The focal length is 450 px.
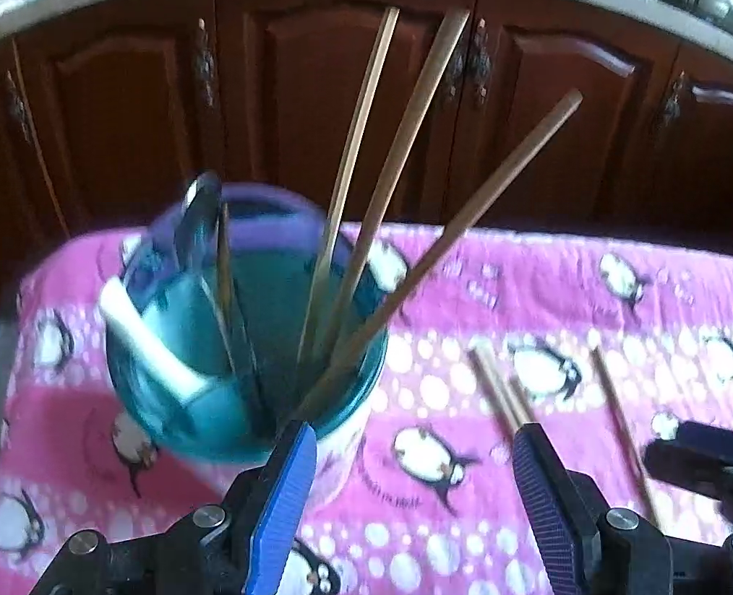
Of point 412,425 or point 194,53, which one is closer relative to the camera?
point 412,425

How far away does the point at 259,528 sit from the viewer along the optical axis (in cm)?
7.6

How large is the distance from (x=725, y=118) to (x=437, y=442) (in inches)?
36.99

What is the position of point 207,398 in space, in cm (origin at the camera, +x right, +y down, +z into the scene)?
(-7.9, 4.8, 20.5)

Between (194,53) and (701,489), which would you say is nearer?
(701,489)

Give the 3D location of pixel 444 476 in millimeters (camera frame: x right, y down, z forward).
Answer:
(45, 106, 247)

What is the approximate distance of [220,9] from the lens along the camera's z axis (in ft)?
1.819

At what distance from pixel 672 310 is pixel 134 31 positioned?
816mm

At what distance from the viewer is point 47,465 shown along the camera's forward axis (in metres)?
0.230

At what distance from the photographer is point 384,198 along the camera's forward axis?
0.175 metres

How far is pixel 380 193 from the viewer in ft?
0.573

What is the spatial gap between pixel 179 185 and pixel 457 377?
0.683m

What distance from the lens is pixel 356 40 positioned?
2.005 ft

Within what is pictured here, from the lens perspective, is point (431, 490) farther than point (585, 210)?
No

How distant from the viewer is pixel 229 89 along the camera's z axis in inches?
25.68

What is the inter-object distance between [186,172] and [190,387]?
2.185ft

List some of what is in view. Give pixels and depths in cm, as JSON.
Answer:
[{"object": "white spoon", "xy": [152, 347], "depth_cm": 17.4}, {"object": "pink penguin cloth", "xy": [564, 289], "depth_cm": 32.1}]

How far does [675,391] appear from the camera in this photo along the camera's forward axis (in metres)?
0.287
